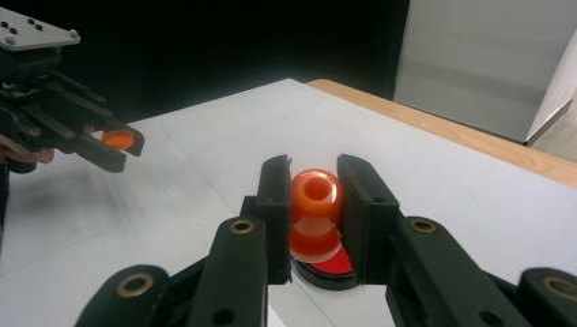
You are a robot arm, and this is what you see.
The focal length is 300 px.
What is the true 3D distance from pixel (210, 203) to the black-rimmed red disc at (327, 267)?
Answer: I'd say 15.0cm.
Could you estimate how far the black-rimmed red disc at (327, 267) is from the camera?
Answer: It's roughly 23.0cm from the lens.
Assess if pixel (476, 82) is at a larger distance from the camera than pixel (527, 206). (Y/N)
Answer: Y.
